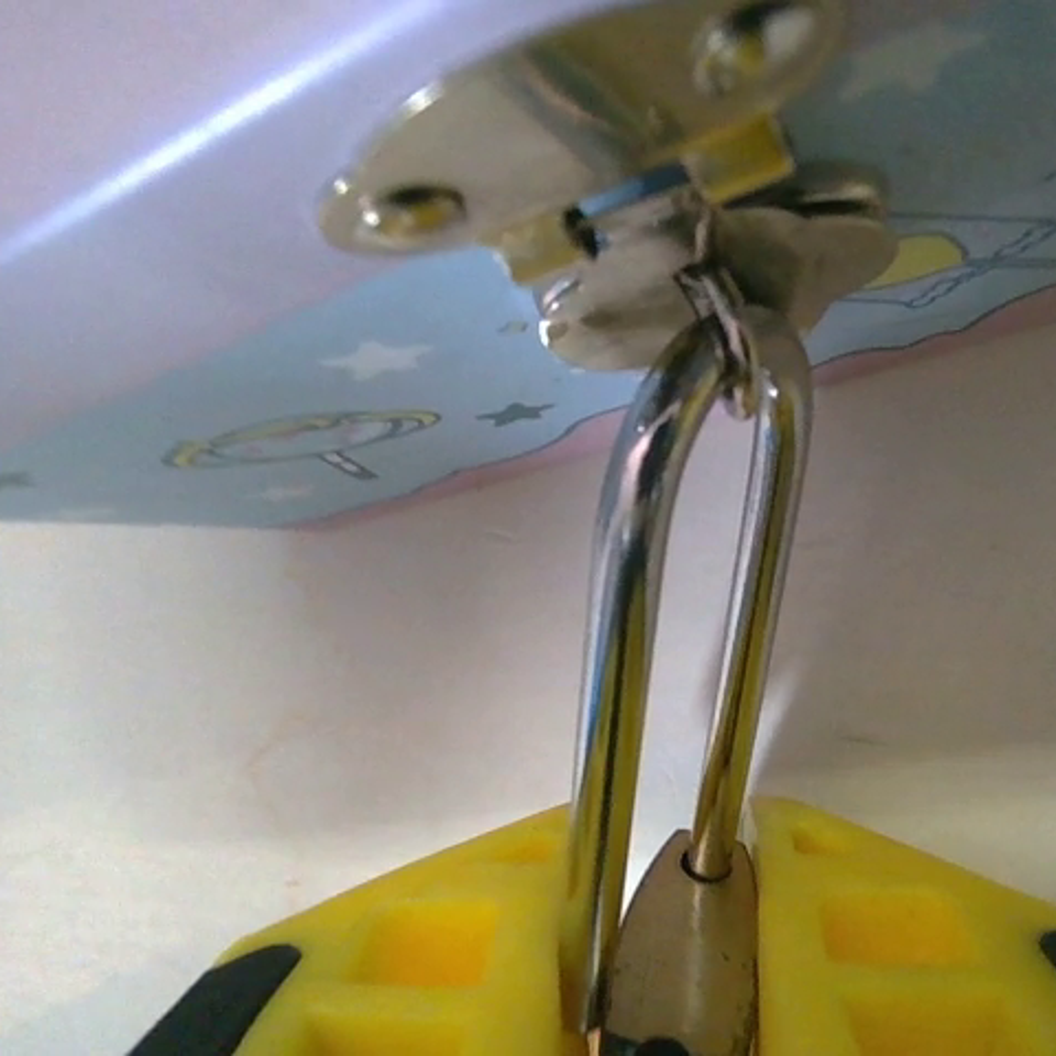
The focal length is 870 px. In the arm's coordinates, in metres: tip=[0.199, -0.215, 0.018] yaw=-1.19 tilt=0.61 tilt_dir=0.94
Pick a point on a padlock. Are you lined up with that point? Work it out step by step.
Padlock: at (696, 936)
Going straight down, the gripper lands at: (669, 848)
Offset right in the picture ≈ 0.009 m
Offset up in the picture ≈ -0.001 m
Picture right, in the arm's axes = (cos(yaw), sin(yaw)) = (cos(-1.19), sin(-1.19)) = (0.372, -0.928)
Picture up, in the arm's axes = (-sin(yaw), cos(yaw)) = (0.928, 0.372)
Move = offset right × picture right + offset up × picture up = 0.009 × (0.372, -0.928) + (-0.001) × (0.928, 0.372) = (0.002, -0.009) m
New position = tip + move = (0.199, -0.215) + (0.002, -0.009) = (0.201, -0.224) m
Length of the move = √(0.002² + (-0.009)²) = 0.009 m
Lined up (within 0.02 m)? 0.009 < 0.02, so yes
